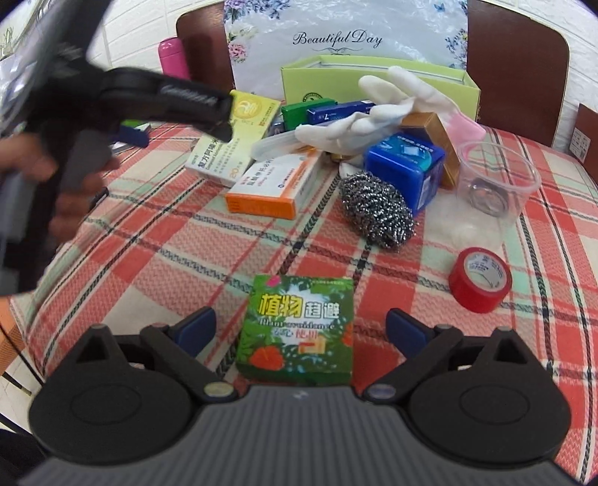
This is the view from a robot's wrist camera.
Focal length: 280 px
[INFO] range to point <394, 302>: 17 centimetres
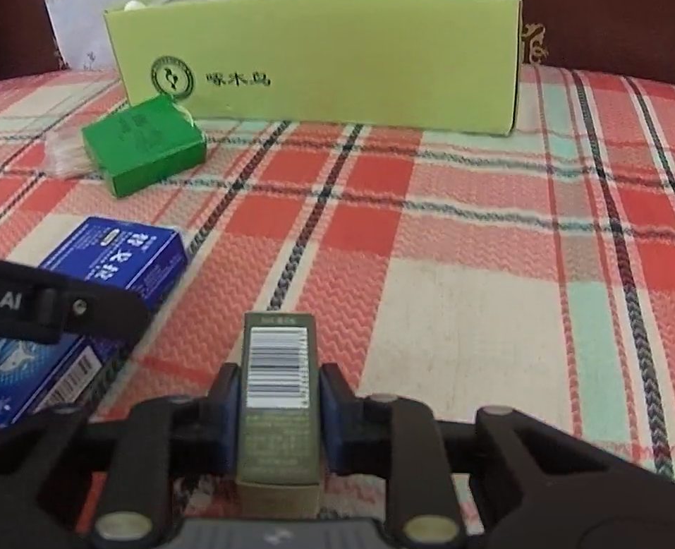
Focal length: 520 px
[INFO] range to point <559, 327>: 20 centimetres
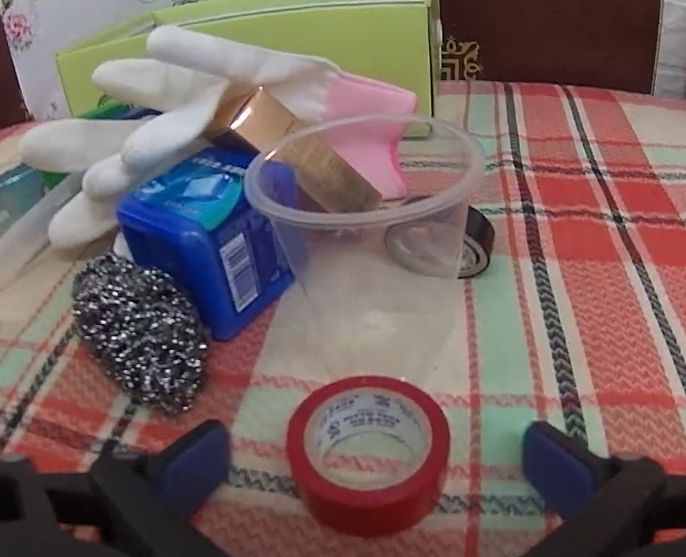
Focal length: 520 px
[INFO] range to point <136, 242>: 19 centimetres
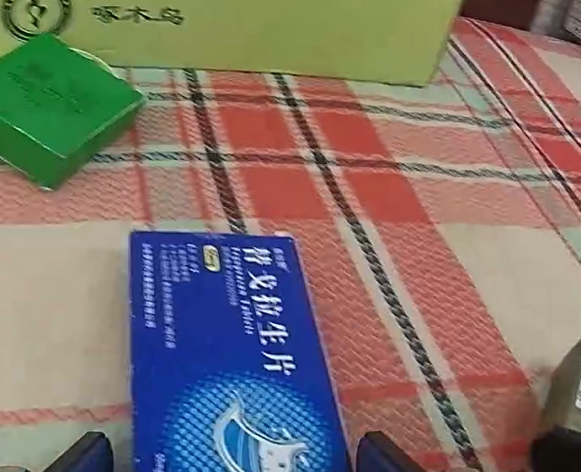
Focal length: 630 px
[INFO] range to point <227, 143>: 28 centimetres
